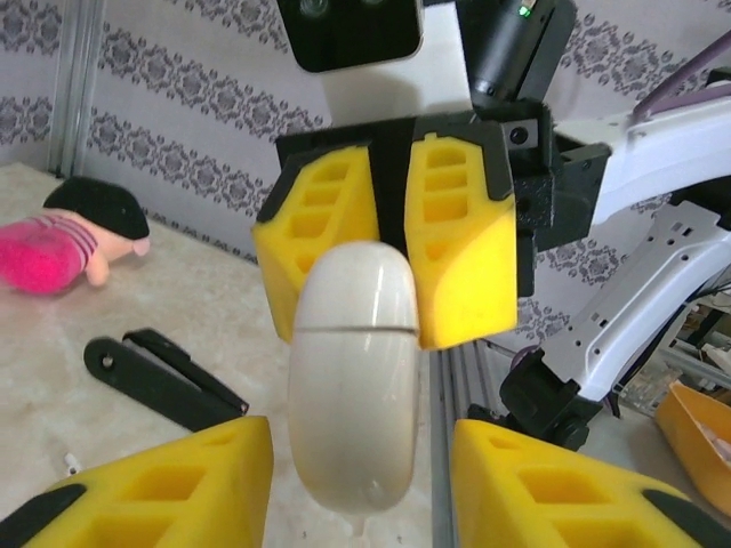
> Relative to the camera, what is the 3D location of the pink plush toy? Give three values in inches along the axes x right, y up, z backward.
[-12.0, 2.3, -19.9]
